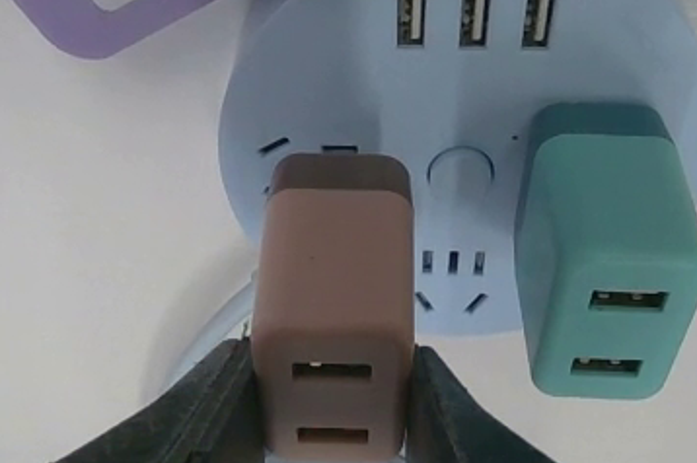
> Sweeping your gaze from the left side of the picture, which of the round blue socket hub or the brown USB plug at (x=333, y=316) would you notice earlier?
the brown USB plug
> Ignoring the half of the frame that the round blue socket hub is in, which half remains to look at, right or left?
left
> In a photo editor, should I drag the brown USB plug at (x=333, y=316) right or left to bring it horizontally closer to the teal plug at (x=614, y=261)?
right
